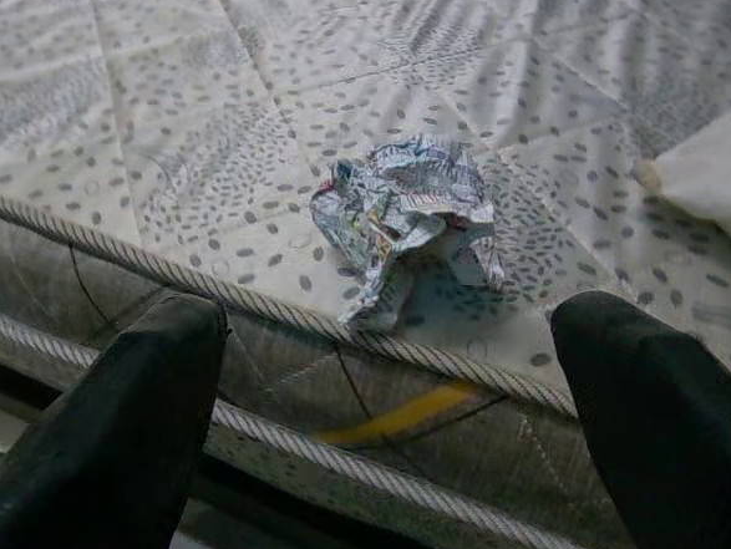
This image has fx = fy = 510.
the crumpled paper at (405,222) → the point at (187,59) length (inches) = 10
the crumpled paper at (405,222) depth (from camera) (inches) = 8
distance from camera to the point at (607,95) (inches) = 12
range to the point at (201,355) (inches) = 3
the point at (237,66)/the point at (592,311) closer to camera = point at (592,311)
